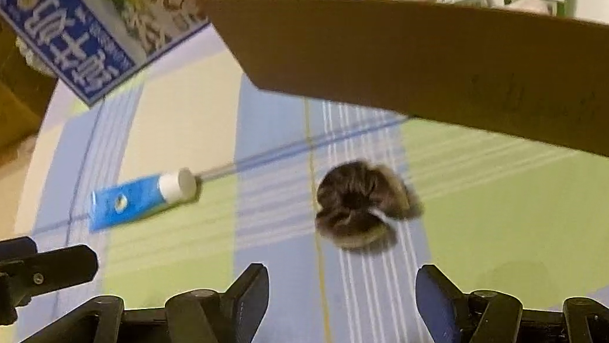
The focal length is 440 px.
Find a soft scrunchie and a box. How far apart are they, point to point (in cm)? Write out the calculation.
Soft scrunchie: pixel (357, 190), depth ≈ 28.9 cm
Box: pixel (581, 79), depth ≈ 22.8 cm
Offset in the image plane ≈ 14.7 cm
Depth offset = 28.9 - 22.8 = 6.1 cm
Straight-line distance = √(offset in the image plane² + depth offset²) = √(14.7² + 6.1²) = 15.9 cm
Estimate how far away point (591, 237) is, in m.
0.251
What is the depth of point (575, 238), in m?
0.254
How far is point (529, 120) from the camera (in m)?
0.286
